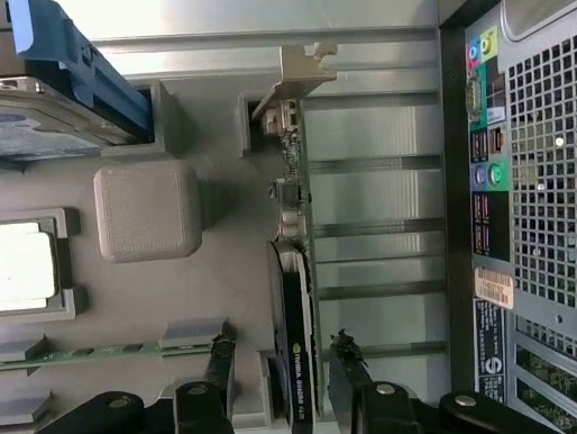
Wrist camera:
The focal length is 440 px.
So how far away from us is pixel (69, 374) in this picture? Report lengths in mm. Reply in plain English.
Answer:
The picture puts pixel (69, 374) at a depth of 260 mm.
Relative to the camera, is the computer case located at (568, 170) nearer than the CPU located at (15, 265)? Yes or no?
Answer:
yes
Depth to the grey tray located at (231, 271), please. Report lengths in mm. Reply in plain English.
Answer:
The grey tray located at (231, 271) sits 268 mm from the camera.
How far away does pixel (381, 347) sit from the point where this was shot? Report lengths in mm. Reply in plain English.
Answer:
From the lens, pixel (381, 347) is about 284 mm away.
What is the distance between pixel (381, 368) and the grey tray located at (231, 271), measured point to point? Report lengths in mm. Reply in plain English.
Answer:
The real-world distance between pixel (381, 368) and the grey tray located at (231, 271) is approximately 114 mm.
